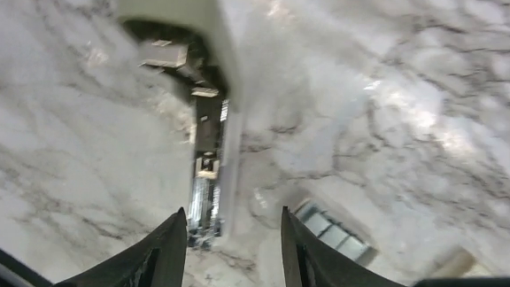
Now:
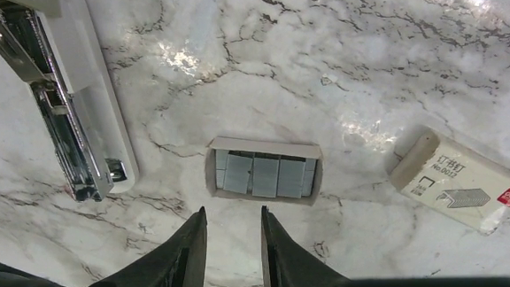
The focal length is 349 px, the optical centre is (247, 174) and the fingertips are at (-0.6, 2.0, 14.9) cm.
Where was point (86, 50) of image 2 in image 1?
[236, 136]
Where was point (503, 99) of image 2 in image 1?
out of view
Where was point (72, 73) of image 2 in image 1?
[228, 152]
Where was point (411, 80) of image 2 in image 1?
[459, 212]
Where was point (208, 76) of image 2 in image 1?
[314, 174]
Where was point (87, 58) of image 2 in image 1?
[235, 141]
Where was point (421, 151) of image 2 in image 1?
[458, 264]
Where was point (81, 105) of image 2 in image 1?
[223, 175]
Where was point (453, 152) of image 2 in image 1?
[484, 271]
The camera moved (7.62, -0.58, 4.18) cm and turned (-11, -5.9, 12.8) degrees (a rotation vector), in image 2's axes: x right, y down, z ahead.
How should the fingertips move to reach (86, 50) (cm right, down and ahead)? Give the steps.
Match in image 1: (236, 136)
Lens distortion: small
With the camera's turn undone = (236, 136) rotated by (11, 5.9, -12.8) degrees = (256, 66)
Shift in x = 256 - 86 = 170 px
Pixels from centre = 256 - 247 = 9 px
Depth = (focal length * move right - pixels from centre * move ahead) / shift = (349 * 7.62 - 9 * 4.18) / 170 = (2659.38 - 37.62) / 170 = 2621.76 / 170 = 15.4 cm
Right of the camera = (x - centre x) * depth / focal length = (86 - 247) * 15.4 / 349 = -7.1 cm
Down from the camera = (y - centre y) * depth / focal length = (50 - 174) * 15.4 / 349 = -5.5 cm
Offset = (right, down, depth) - fingertips = (-7.1, -5.5, 15.4) - (-0.6, 2.0, 14.9) = (-6.5, -7.5, 0.5) cm
Would the fingertips close on that exact spot? no
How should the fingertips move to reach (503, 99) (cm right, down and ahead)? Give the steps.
Match in image 1: out of view, so can't triangulate
Depth by eye ~ 15.4 cm
Right of the camera ~ 11.5 cm
Down from the camera ~ -3.4 cm
Offset = (right, down, depth) - fingertips = (11.5, -3.4, 15.4) - (-0.6, 2.0, 14.9) = (12.1, -5.4, 0.5) cm
Would the fingertips close on that exact spot? no
